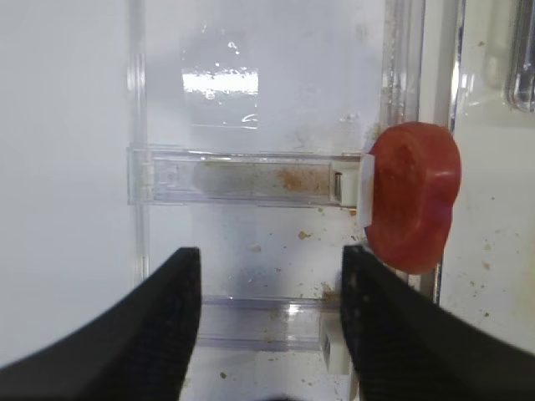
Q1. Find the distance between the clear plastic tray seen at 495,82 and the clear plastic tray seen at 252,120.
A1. 156 mm

